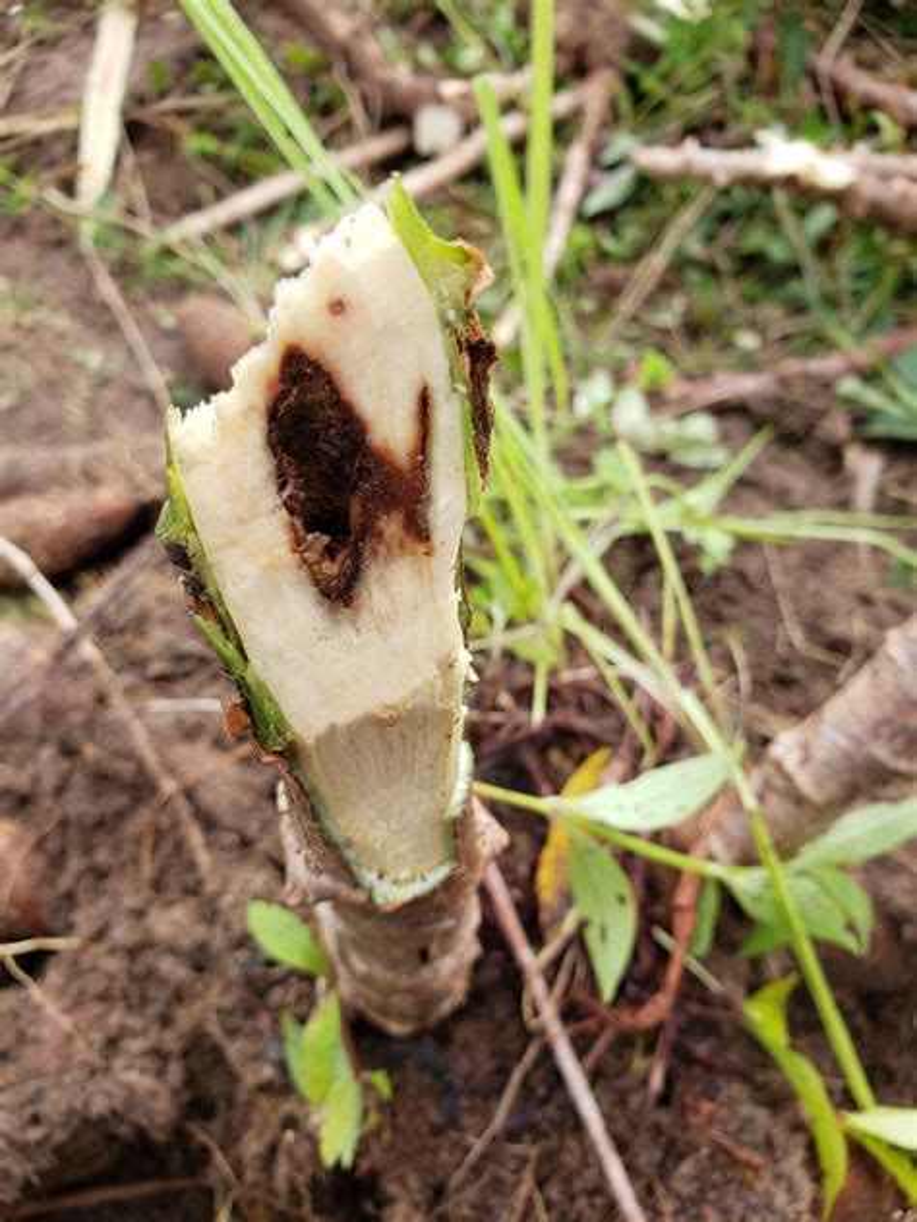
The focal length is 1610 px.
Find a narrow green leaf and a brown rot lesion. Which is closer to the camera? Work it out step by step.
Narrow green leaf: pixel (801, 1081), depth ≈ 32.3 cm
Brown rot lesion: pixel (343, 476), depth ≈ 21.6 cm
Depths: 21.6 < 32.3
Closer: brown rot lesion
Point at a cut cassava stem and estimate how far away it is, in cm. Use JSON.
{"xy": [353, 592], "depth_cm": 22.3}
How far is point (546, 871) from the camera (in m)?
0.374
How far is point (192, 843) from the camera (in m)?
0.384
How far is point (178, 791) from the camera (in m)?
0.392
